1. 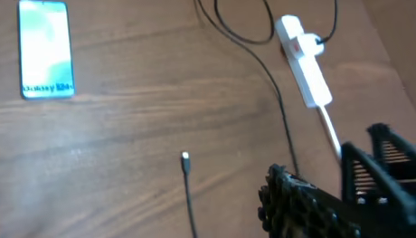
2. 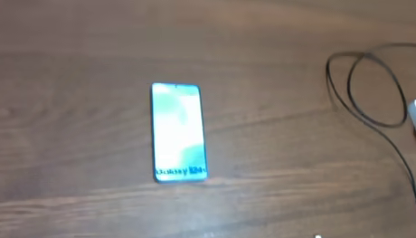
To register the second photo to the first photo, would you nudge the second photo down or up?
Up.

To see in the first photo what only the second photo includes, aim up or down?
Up.

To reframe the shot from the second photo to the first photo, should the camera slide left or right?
Right.

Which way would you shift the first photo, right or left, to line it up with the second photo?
Right.

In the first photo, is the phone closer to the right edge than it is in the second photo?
No.

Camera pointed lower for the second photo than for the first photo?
No.

